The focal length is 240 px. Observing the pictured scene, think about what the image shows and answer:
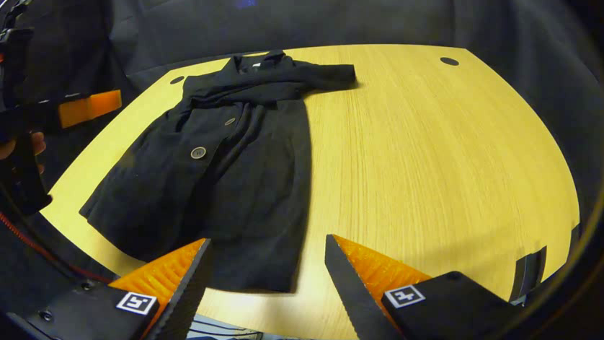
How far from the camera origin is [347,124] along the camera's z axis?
14.12 inches

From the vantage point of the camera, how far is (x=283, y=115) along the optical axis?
1.242 feet

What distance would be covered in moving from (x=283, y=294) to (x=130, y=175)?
0.318 metres

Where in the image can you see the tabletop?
(438, 167)

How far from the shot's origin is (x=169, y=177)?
10.59 inches

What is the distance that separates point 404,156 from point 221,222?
249mm

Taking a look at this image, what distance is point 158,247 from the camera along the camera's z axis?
220 mm

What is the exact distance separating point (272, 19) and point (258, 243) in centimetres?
83.6

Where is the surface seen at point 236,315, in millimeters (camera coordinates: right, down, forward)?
(-55, 161, 182)

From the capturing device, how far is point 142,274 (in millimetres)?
85

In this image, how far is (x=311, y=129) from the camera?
36.2 centimetres

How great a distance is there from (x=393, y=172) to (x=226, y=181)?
21.3cm

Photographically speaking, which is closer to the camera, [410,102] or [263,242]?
[263,242]

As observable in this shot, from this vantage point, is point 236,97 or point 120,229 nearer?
point 120,229

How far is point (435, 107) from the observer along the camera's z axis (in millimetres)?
361

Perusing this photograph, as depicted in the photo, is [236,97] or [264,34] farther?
[264,34]

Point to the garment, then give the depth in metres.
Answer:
(222, 167), 0.310 metres

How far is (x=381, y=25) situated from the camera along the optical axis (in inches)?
24.31

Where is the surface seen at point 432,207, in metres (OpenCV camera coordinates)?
(0.151, 0.048, 0.238)
